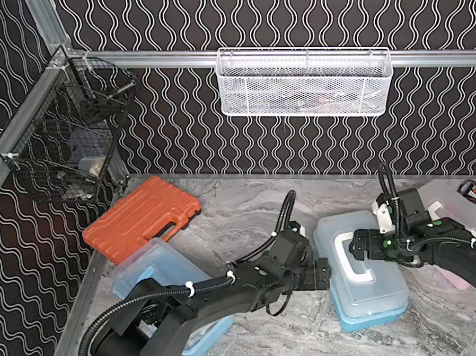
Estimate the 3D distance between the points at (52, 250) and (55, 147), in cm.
24.6
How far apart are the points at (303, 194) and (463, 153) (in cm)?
50.1
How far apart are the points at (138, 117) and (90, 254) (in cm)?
40.5
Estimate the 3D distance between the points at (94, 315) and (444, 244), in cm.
80.2
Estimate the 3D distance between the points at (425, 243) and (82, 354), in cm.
52.1
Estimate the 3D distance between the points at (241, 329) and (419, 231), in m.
0.477
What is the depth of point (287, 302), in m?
0.817
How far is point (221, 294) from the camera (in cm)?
57.7
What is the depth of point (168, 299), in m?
0.516
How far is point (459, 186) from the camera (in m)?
1.194
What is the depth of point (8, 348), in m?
0.763
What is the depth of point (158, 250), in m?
0.948
